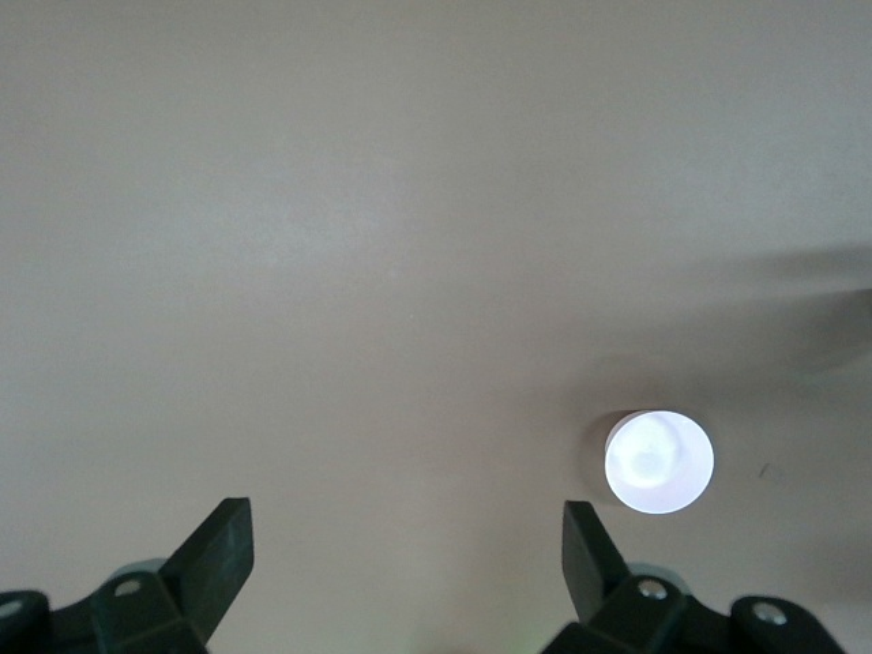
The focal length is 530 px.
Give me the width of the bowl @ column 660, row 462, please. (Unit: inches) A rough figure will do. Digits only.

5

